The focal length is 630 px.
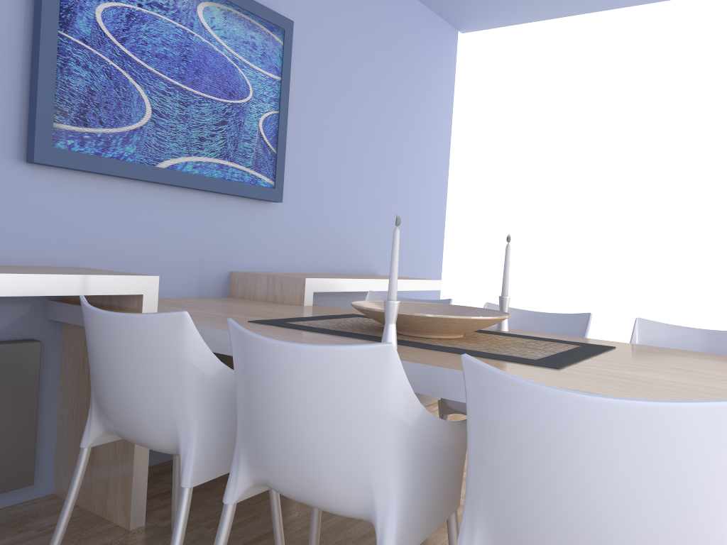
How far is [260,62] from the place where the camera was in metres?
2.96

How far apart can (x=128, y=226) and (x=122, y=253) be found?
0.11m

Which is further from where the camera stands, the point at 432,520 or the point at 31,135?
the point at 31,135

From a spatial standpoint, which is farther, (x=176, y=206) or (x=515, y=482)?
(x=176, y=206)

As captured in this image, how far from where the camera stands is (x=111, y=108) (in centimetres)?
234

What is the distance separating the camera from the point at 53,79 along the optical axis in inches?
84.7

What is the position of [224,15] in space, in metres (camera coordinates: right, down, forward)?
(-0.61, -1.13, 2.76)

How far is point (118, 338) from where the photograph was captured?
60.9 inches

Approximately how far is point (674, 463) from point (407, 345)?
0.86m

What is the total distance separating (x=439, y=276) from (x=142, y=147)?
2758mm

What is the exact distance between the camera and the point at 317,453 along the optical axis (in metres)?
1.24

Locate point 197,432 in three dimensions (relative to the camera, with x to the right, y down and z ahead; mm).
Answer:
(-406, 391, 1537)

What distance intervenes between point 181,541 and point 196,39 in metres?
2.00

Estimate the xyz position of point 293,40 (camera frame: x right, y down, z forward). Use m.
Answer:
(-0.36, -1.20, 3.24)

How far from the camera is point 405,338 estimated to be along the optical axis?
1.81 meters

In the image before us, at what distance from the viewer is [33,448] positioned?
2172mm

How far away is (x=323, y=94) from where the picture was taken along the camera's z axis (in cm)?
347

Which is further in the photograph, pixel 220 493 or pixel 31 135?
pixel 220 493

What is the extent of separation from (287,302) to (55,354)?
944mm

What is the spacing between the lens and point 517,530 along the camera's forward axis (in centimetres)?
103

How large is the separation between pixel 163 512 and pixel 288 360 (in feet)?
4.36

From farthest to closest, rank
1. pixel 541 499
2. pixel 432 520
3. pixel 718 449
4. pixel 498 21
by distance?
pixel 498 21 > pixel 432 520 > pixel 541 499 > pixel 718 449

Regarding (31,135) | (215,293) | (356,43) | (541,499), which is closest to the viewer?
(541,499)
